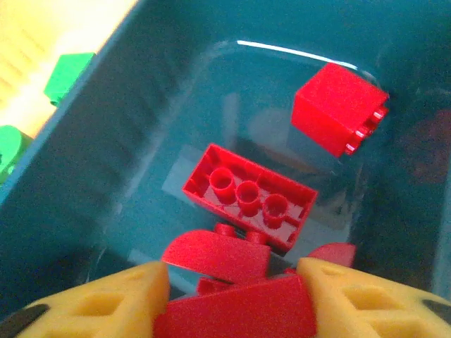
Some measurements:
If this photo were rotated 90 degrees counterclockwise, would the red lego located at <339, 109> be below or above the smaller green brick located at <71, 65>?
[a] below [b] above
b
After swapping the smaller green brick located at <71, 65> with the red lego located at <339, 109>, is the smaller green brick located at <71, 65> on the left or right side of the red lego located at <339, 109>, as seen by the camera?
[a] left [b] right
b
